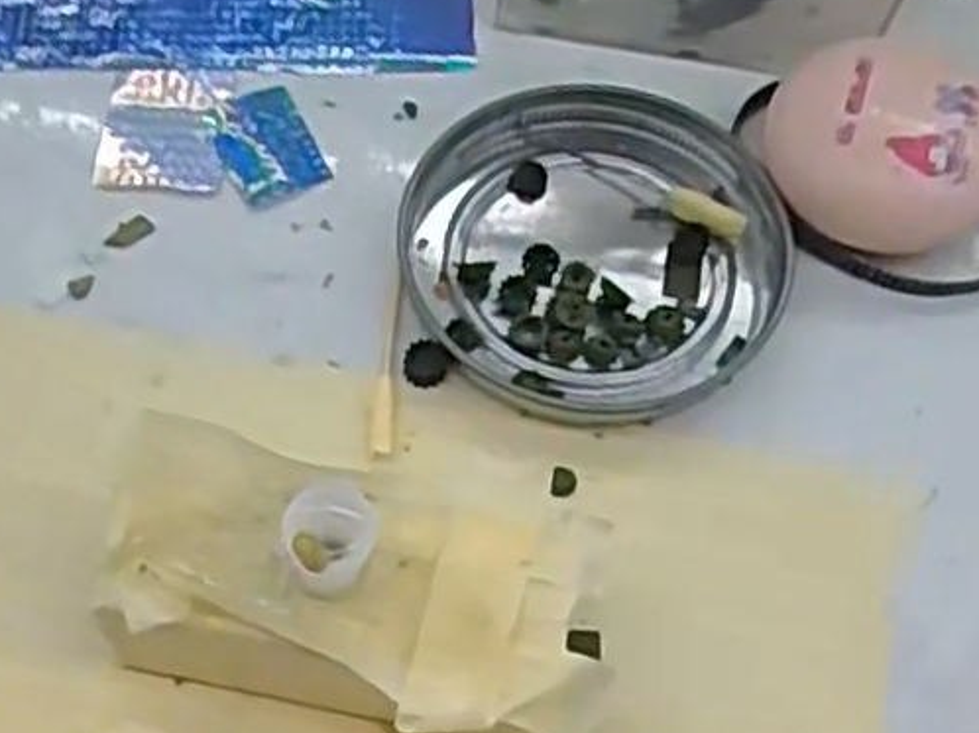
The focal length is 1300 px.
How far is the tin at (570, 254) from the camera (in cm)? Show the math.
Opposite edges: (395, 254), (795, 254)
Real span ≈ 8.4 cm
Span in pixels = 795 − 395 = 400 px
Distance = focal length × real span / span in pixels = 1300 × 8.4 / 400 = 27.3 cm
